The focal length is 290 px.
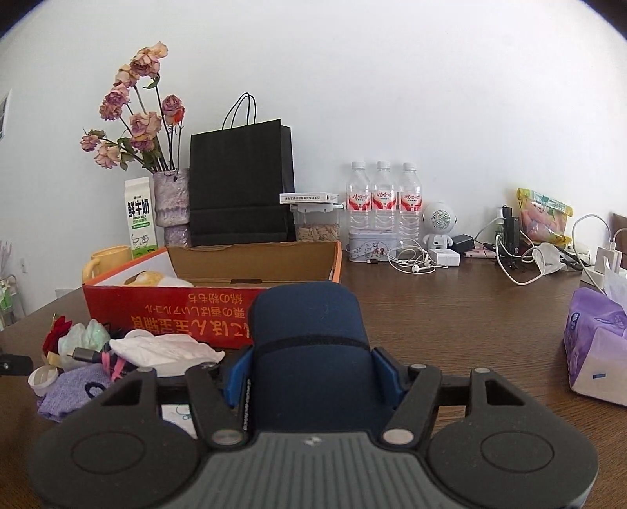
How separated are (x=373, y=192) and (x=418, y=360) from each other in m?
0.501

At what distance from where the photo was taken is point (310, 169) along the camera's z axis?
0.714m

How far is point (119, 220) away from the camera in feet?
2.768

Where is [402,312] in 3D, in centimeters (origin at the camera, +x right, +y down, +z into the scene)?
(11.8, 3.9, 37.5)

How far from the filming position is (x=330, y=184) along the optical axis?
72.0 centimetres

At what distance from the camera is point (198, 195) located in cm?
66.4

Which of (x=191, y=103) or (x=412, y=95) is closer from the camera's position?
(x=412, y=95)

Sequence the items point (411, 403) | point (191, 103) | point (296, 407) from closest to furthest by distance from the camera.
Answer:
point (411, 403) < point (296, 407) < point (191, 103)

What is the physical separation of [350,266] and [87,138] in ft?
2.658

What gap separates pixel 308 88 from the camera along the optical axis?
0.644 metres

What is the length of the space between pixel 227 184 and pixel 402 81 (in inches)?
20.74

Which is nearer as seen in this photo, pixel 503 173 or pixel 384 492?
pixel 384 492

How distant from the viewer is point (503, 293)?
1.383ft

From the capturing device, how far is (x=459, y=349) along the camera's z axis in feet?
0.908

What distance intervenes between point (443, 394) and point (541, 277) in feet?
1.975

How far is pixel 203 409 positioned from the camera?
0.214 ft

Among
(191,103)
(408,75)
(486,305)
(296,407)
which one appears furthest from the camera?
(191,103)

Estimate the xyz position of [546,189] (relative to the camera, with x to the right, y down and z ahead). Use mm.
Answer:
(680, -273, 616)

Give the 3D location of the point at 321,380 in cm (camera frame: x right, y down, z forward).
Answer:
(0.3, 3.7, 10.6)

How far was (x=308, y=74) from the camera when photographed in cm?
63.1

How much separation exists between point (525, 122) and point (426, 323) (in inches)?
28.51

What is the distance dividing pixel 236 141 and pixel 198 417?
68.5cm
